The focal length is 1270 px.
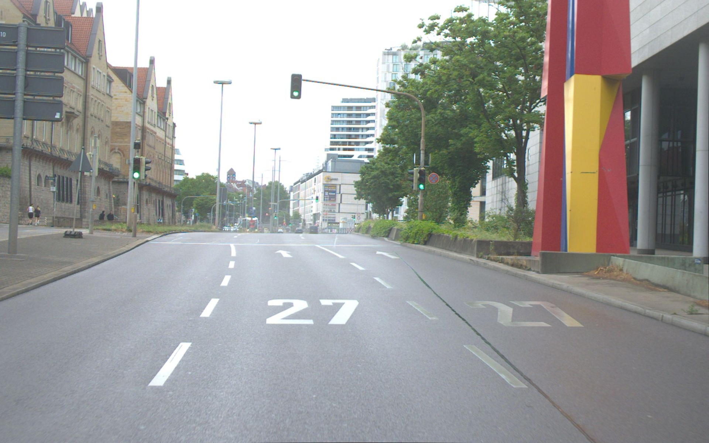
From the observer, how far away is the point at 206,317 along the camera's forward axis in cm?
1623

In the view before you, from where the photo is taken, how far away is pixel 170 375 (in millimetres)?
11101

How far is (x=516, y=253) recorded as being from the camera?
33076 millimetres

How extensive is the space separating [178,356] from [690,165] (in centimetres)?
4176

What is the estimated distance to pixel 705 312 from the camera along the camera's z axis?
1667 cm

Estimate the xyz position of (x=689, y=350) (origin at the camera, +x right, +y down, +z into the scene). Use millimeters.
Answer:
(3620, 1424, 13579)

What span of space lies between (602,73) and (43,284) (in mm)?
13078

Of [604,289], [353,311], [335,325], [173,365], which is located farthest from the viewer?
[604,289]

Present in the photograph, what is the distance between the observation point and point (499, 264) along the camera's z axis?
29.5m

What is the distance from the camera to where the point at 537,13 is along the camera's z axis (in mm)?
42988

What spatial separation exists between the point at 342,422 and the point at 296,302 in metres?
10.5

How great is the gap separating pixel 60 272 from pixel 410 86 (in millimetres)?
35464

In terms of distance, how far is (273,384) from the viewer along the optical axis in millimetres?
10575

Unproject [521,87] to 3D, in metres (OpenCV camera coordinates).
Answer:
(5.70, -4.33, 42.47)

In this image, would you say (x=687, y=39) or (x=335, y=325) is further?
(x=687, y=39)

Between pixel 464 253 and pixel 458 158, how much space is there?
892 inches

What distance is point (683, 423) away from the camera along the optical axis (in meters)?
9.08

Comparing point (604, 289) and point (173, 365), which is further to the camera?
point (604, 289)

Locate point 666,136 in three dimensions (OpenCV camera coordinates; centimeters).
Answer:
(1148, -293, 4616)

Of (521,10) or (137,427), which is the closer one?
(137,427)

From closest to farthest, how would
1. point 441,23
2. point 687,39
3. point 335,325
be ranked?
point 335,325 → point 687,39 → point 441,23

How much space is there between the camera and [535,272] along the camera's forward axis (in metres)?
25.9

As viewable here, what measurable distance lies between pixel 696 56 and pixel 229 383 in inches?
1394
